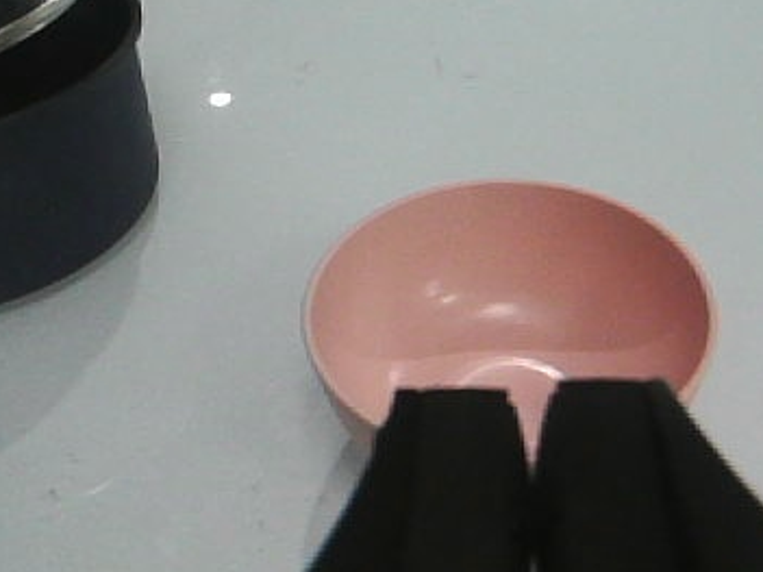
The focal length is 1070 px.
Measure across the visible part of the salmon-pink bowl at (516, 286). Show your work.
Real size ~ 13.3 cm
Edge pixels: (305, 302), (713, 331)
Size in the image = sqrt((713 - 305)**2 + (331 - 302)**2) = 409 px
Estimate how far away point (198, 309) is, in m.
0.43
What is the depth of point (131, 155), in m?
0.45
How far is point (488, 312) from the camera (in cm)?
40.5
